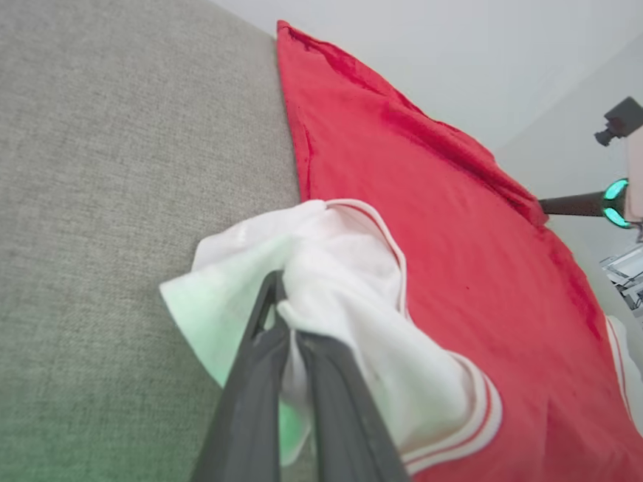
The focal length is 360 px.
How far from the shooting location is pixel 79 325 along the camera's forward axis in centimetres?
11.0

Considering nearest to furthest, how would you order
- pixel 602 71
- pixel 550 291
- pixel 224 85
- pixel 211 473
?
1. pixel 211 473
2. pixel 224 85
3. pixel 550 291
4. pixel 602 71

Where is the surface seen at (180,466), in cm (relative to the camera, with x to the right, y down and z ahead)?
(-4.4, 7.0, 11.2)

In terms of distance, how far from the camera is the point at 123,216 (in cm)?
13.4

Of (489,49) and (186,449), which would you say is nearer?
(186,449)

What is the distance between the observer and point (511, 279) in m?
0.290

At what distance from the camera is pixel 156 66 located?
189 millimetres

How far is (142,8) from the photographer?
216 mm

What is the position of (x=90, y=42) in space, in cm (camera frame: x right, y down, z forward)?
(-11.8, -10.2, 17.2)

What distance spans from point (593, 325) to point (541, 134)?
618 mm

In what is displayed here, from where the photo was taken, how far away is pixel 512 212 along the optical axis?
14.55 inches

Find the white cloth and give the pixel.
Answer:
(339, 280)

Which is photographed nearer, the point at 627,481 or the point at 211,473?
the point at 211,473

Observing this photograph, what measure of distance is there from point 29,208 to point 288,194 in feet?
0.373

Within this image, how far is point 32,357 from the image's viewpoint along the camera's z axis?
9.9cm

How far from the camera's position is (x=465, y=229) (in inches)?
11.25

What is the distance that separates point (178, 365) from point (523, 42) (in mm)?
678

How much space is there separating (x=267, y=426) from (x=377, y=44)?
22.42 inches
